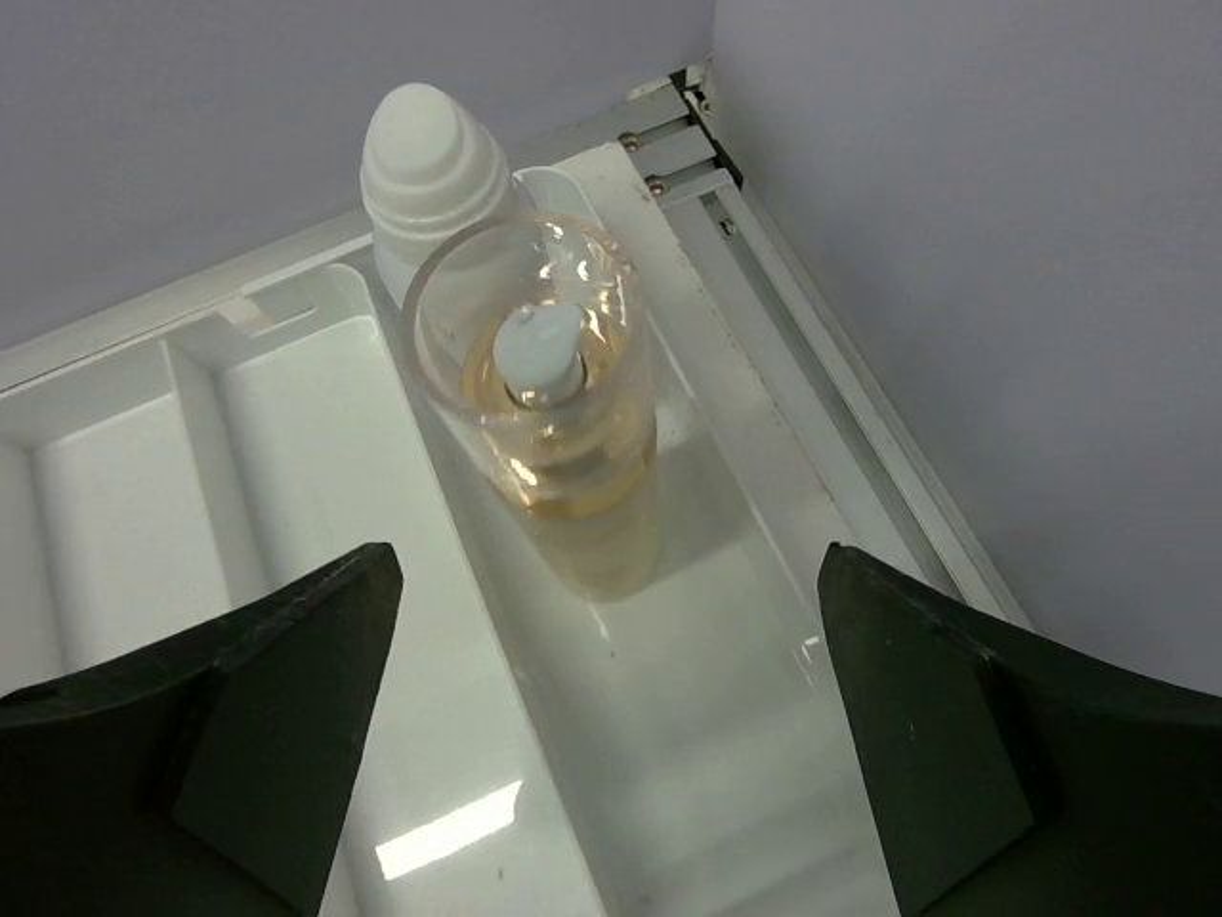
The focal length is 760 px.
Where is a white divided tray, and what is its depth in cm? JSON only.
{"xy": [642, 753], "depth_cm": 25.3}
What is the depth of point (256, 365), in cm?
31.3
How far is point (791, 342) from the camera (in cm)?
33.5
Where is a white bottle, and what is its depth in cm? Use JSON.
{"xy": [434, 170], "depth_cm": 15.7}
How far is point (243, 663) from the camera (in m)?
0.090
